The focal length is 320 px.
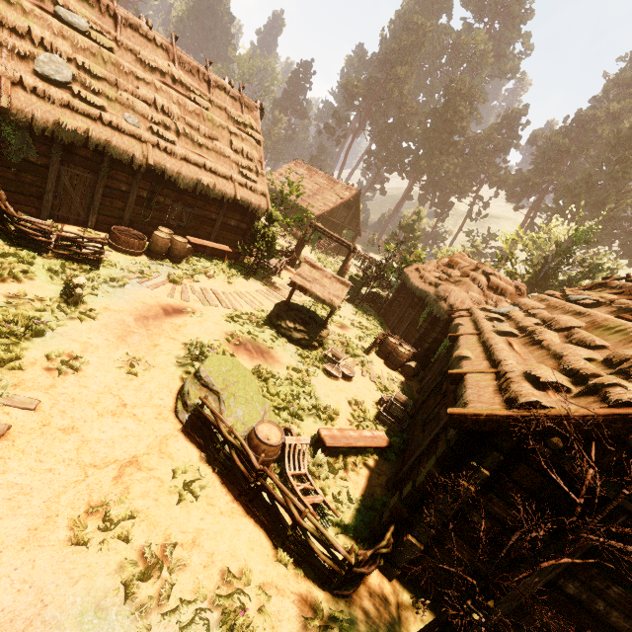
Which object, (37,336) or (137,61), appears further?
(137,61)

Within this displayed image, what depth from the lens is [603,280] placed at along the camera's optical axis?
12.7m

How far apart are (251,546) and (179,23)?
347 ft

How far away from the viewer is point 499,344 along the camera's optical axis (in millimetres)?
8117

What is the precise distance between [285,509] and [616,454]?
5.21m

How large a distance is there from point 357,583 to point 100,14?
19.2 metres

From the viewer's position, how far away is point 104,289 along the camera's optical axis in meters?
9.53

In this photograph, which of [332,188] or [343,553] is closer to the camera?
[343,553]

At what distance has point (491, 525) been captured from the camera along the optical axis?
209 inches

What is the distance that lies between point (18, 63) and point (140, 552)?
45.3 feet

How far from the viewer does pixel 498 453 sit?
490 cm

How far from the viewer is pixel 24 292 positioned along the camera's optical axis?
25.3 ft

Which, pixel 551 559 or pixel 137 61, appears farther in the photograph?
pixel 137 61

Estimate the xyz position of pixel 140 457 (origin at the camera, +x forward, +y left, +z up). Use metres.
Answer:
(5.74, 3.18, -2.57)

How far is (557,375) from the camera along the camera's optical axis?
17.9 feet

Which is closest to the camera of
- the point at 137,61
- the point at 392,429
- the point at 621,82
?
the point at 392,429

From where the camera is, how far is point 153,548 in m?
4.60

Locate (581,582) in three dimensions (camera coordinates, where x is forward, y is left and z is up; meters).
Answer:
(4.93, -4.14, -4.15)

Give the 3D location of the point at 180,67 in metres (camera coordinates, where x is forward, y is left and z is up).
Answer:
(14.21, 6.11, 11.17)

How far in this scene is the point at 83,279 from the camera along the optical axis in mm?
8258

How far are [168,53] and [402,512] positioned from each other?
1888 centimetres

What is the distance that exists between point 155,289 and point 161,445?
668cm

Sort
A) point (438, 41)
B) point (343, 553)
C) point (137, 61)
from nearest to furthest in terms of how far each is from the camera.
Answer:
1. point (343, 553)
2. point (137, 61)
3. point (438, 41)
